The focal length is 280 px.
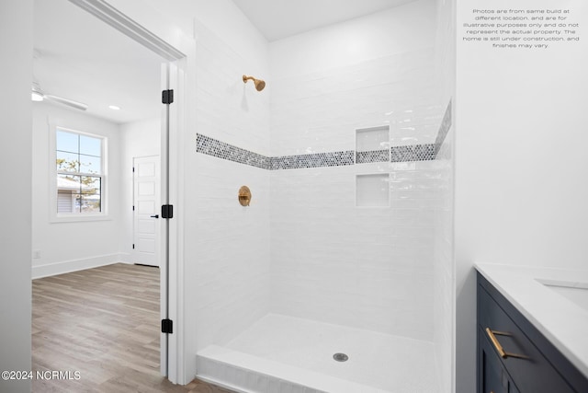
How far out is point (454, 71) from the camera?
1.09 m

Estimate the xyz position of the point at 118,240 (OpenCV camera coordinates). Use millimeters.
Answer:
(-3401, 857, 5367)

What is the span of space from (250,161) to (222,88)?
2.07 ft

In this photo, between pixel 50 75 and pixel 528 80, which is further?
pixel 50 75

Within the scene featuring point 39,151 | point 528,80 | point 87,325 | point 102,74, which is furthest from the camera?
point 39,151

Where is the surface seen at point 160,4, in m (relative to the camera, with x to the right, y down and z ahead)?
(-0.77, -1.11, 1.60)

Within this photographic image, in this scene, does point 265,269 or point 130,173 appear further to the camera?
point 130,173

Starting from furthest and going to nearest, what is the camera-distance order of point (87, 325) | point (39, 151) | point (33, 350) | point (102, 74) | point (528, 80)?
1. point (39, 151)
2. point (102, 74)
3. point (87, 325)
4. point (33, 350)
5. point (528, 80)

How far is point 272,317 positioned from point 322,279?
0.62m

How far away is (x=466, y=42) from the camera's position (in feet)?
3.47

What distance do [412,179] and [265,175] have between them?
1.31 m

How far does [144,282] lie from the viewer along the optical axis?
13.3 feet

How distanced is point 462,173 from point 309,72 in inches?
75.7

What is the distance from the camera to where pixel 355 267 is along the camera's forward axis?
2.39 m

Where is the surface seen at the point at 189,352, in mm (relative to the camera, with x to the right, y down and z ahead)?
(-665, 996, 1761)

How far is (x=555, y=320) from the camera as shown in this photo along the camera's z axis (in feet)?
1.81

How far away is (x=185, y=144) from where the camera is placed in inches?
68.8

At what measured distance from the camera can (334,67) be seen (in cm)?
247

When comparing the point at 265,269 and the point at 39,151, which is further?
the point at 39,151

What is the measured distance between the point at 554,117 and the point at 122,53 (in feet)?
11.5

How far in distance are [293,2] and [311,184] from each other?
4.90ft

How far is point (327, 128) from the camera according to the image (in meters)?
2.50

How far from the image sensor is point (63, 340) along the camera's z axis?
2.26 meters
